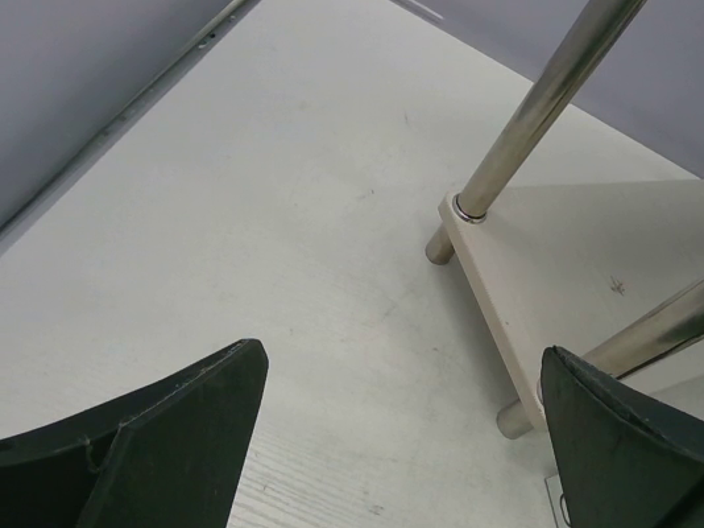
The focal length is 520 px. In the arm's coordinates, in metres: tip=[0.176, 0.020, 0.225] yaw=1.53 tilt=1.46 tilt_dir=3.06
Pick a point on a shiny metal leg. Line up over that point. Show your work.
Shiny metal leg: at (514, 423)
Spot straight below the gripper: (285, 498)
Gap right in the picture ≈ 0.155 m
Gap up in the picture ≈ 0.062 m
Picture right, in the arm's axes = (cos(yaw), sin(yaw)) = (cos(1.53), sin(1.53)) = (0.041, 0.999)
Picture up, in the arm's axes = (-sin(yaw), cos(yaw)) = (-0.999, 0.041)
Move = gap right × picture right + gap up × picture up = 0.155 × (0.041, 0.999) + 0.062 × (-0.999, 0.041) = (-0.056, 0.157) m
Target = tip + move = (0.176, 0.020) + (-0.056, 0.157) = (0.120, 0.177) m
Distance to move = √((-0.056)² + 0.157²) = 0.167 m
Lined up to begin with (within 0.02 m)? 0.167 ≥ 0.02, so no
